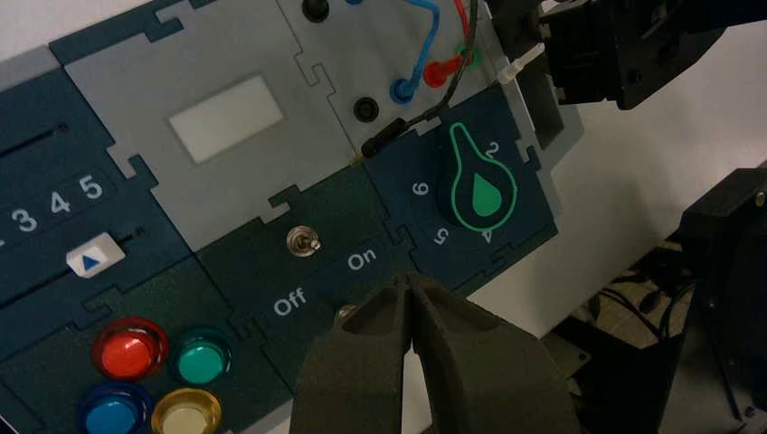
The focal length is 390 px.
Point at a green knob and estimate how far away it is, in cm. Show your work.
Location: (478, 184)
Edges: (442, 159), (505, 221)
Size in pixels = sqrt((505 - 442)^2 + (221 - 159)^2) = 88 px
Real size: about 5.1 cm
Depth = focal length * real size / size in pixels = 390 * 5.1 / 88 = 22.6 cm
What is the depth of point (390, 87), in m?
0.216
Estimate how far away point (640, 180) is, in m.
0.393
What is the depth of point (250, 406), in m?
0.218
